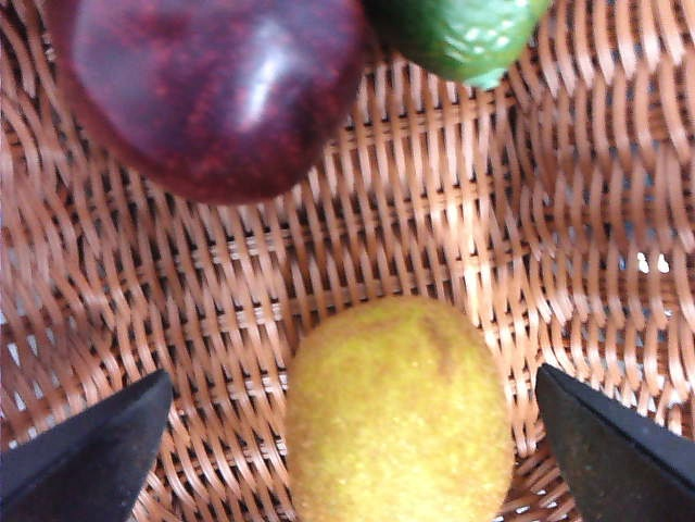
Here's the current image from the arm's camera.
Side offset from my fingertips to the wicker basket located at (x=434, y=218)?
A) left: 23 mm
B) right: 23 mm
B

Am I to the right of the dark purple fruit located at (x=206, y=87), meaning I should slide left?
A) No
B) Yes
B

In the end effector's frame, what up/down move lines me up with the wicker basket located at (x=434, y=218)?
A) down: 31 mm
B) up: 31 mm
B

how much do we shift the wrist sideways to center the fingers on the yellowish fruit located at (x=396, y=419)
right: 8 mm

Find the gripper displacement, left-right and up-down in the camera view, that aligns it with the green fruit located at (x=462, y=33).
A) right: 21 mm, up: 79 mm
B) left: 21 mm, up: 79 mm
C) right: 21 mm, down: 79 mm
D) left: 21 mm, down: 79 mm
A

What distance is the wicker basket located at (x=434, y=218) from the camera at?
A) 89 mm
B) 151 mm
B

